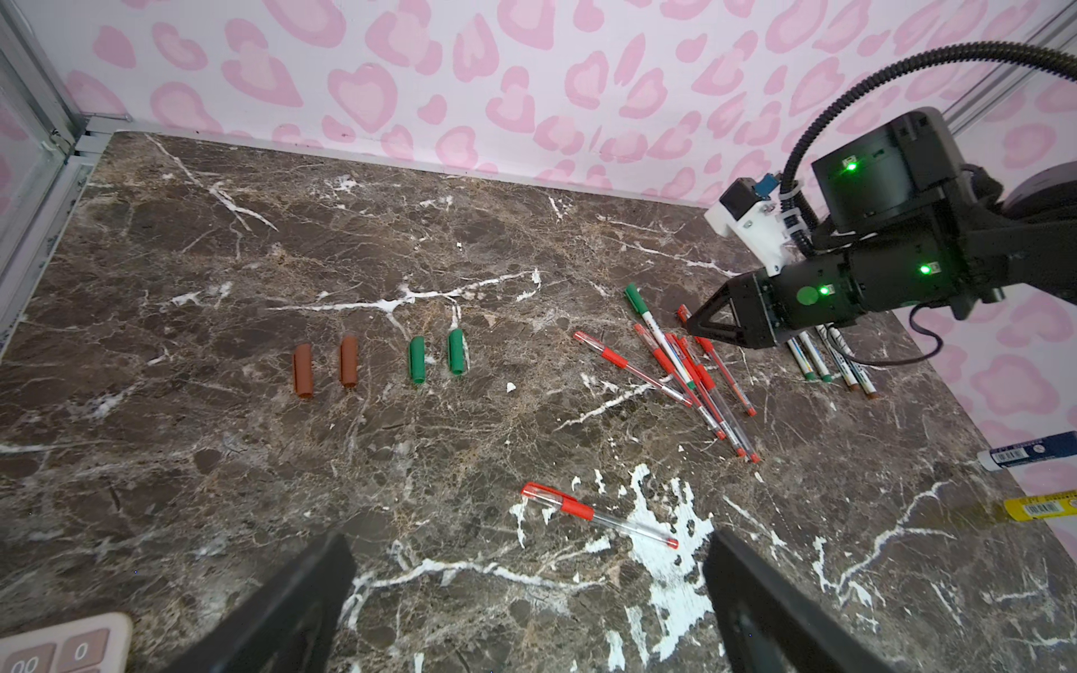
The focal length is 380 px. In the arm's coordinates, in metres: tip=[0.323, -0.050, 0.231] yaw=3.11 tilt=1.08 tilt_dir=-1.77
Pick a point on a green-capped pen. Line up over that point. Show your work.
Green-capped pen: at (630, 290)
Where the gripper would land: (428, 588)
Offset right in the image ~ 0.213 m
Offset up in the image ~ 0.300 m
Image right, in the arm's axes = (cos(yaw), sin(yaw)) = (cos(3.11), sin(3.11)) = (-1.000, 0.032)
Image up, in the arm's axes = (-sin(yaw), cos(yaw)) = (-0.032, -1.000)
Move = offset right * image right + offset up * image up = 0.213 * (-1.000, 0.032) + 0.300 * (-0.032, -1.000) = (-0.223, -0.293) m
Target = tip + move = (0.323, -0.050) + (-0.223, -0.293) = (0.100, -0.343) m
Distance to move = sqrt((-0.223)**2 + (-0.293)**2) = 0.368 m
Lined up before moving (within 0.02 m)? 0.368 >= 0.02, so no
